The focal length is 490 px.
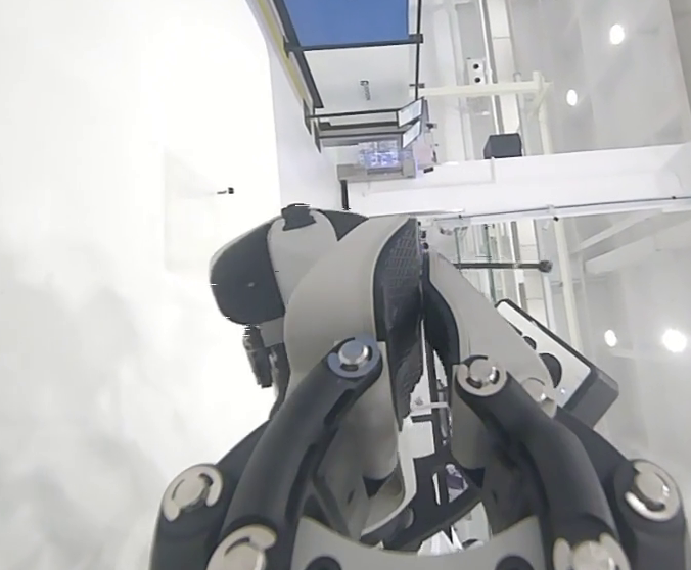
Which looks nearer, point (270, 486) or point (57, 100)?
point (270, 486)

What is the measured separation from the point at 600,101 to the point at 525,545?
5650 mm

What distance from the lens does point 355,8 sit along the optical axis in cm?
273.3

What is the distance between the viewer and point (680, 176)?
3.642 m

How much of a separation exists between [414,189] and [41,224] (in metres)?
4.441

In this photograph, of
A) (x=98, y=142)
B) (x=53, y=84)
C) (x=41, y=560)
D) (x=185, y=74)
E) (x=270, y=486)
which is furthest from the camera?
(x=185, y=74)

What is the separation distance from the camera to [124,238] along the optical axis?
0.308 m

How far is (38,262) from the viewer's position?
239mm

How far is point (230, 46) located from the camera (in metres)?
0.517

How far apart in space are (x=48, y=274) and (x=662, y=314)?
520.7 cm

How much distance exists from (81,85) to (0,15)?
5.4 cm

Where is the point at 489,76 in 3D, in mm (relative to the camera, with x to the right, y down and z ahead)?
(1857, -2704, 5512)

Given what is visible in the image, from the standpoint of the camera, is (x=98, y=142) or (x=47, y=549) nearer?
(x=47, y=549)

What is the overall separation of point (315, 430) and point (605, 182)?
15.114 feet

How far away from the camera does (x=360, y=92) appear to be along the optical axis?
366.9 cm

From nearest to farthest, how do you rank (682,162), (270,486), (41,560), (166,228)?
(270,486), (41,560), (166,228), (682,162)

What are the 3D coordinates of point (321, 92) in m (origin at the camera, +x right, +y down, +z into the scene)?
(-0.177, -1.552, 3.650)

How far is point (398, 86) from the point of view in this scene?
3.606 meters

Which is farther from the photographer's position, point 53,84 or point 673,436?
point 673,436

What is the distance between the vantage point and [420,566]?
6.8 cm

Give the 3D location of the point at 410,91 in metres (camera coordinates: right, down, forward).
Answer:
(0.553, -1.629, 3.695)

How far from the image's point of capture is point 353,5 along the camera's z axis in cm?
270.2

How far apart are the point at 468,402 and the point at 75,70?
11.36 inches
